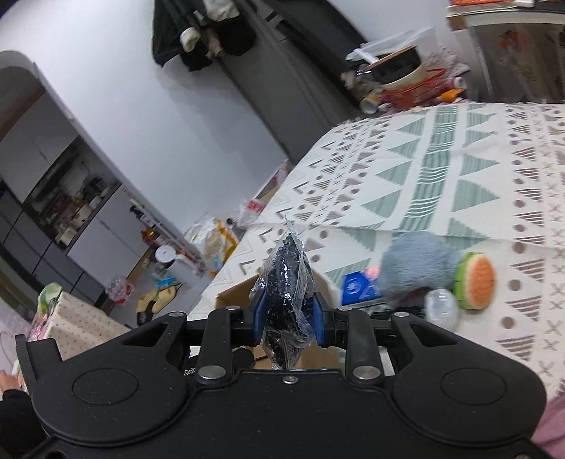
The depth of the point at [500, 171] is 11.9 inches.
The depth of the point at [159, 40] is 38.2 inches.
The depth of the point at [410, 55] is 19.7 inches.
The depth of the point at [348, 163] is 22.7 inches.
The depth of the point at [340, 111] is 31.3 inches.
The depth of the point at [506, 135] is 13.0 inches.
